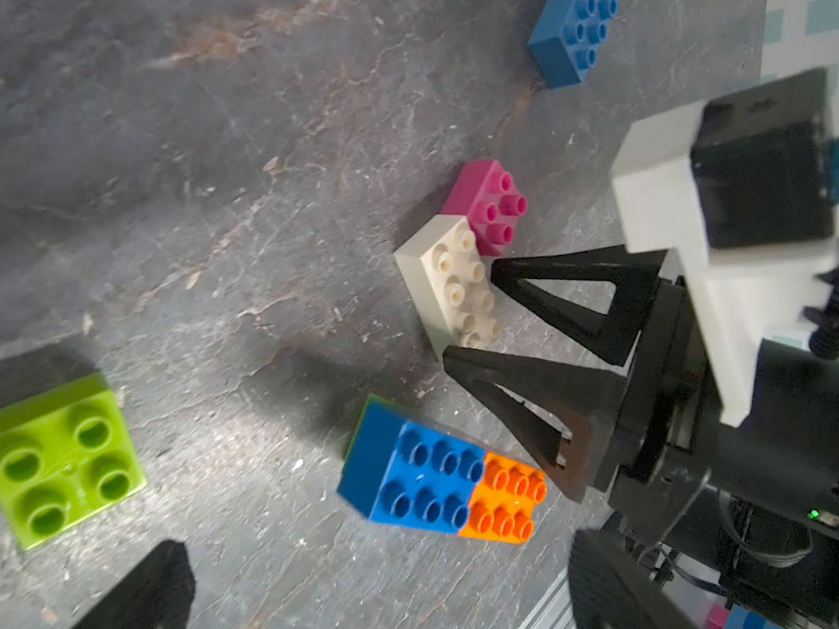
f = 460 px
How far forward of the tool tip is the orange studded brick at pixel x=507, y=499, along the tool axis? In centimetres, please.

approx. 7.7cm

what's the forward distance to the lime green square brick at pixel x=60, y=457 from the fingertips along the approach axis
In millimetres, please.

approx. 31mm

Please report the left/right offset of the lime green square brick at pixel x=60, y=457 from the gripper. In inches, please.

left 3.3in

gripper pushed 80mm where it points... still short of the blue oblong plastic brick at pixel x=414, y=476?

no

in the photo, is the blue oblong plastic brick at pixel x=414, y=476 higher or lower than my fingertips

higher

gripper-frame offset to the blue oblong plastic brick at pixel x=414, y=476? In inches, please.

right 0.5in / down 1.0in / forward 2.0in

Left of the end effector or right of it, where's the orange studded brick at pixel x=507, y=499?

right

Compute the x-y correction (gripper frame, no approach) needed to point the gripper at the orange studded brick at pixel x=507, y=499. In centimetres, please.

right 5.5cm / down 6.6cm

